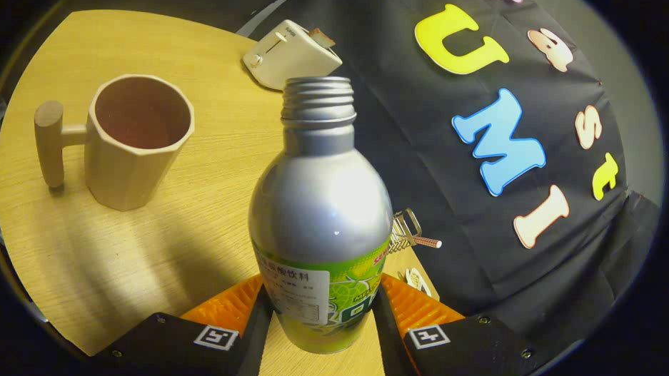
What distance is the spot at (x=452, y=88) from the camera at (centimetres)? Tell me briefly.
63.0 centimeters, roughly.
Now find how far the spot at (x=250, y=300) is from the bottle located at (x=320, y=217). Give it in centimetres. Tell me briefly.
Somewhere around 7.6 centimeters.
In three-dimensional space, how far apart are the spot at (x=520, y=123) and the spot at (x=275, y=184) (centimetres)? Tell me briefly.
About 85.0 centimeters, straight-line.
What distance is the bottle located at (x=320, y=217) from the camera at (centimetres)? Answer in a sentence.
Its depth is about 7.7 centimeters.
